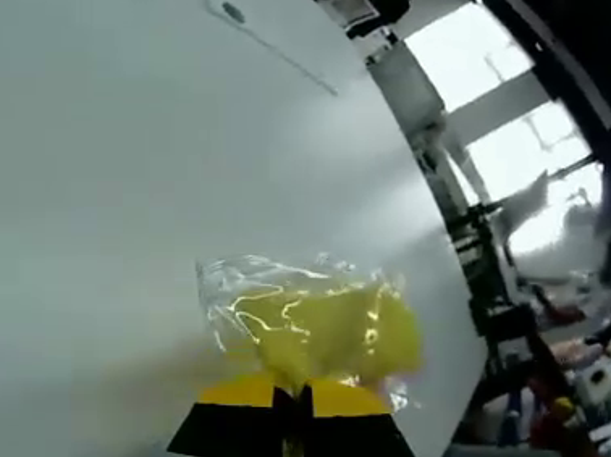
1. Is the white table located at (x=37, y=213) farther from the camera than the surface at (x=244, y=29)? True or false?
False
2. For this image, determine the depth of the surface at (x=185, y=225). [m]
0.191 m
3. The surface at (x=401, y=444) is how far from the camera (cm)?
6.6 cm
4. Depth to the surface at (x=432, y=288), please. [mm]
540 mm
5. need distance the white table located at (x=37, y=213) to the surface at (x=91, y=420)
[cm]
9.2 cm
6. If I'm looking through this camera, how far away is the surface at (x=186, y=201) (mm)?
200 mm
